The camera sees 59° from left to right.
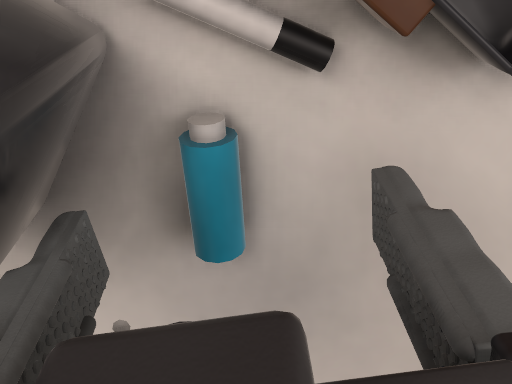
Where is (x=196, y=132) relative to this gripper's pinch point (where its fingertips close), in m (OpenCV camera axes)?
(-0.017, -0.036, 0.034)

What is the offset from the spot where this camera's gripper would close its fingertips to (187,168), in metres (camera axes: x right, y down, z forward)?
(-0.022, -0.021, 0.041)

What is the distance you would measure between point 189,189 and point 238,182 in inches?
0.88

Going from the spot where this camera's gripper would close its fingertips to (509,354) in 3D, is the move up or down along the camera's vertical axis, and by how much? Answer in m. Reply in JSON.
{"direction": "down", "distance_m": 0.018}

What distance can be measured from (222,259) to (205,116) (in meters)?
0.068

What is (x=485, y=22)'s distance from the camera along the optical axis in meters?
0.192

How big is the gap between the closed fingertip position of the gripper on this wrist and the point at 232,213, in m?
0.052

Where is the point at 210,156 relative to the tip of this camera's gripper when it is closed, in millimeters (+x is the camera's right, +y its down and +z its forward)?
(-11, -26, 34)

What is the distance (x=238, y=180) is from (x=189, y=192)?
0.89 inches

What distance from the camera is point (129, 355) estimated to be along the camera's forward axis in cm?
5.2

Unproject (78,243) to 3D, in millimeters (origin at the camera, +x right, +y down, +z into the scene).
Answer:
(-56, 16, 143)

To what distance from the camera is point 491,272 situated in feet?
0.325

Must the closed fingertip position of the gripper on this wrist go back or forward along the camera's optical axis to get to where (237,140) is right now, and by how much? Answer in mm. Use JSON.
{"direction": "forward", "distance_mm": 43}

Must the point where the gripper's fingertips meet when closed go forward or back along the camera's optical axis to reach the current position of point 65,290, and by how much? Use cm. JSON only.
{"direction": "back", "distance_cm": 2.8}

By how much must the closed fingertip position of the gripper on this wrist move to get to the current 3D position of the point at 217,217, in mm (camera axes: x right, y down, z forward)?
(-10, 1, 49)

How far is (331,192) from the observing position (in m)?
0.232

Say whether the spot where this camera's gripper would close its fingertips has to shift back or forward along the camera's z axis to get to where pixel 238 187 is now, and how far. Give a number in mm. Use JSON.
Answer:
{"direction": "forward", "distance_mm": 51}

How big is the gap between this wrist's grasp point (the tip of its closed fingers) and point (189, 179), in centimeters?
5.1

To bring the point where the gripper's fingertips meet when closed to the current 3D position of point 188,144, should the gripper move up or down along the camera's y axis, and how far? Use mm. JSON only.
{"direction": "up", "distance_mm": 31}

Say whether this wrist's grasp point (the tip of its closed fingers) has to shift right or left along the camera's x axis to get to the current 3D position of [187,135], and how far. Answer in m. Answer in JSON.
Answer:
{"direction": "left", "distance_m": 0.023}
